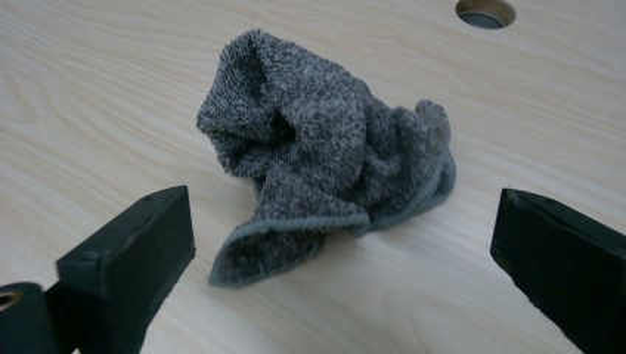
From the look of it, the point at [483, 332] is 15.6 cm from the camera.
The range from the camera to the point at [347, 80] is 15.8 cm.
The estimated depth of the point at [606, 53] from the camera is 24.9 cm.
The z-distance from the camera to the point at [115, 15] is 30.2 cm.
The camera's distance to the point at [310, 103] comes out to 14.9 cm.
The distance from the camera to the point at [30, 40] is 28.9 cm.
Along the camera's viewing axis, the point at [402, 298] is 16.6 cm out.
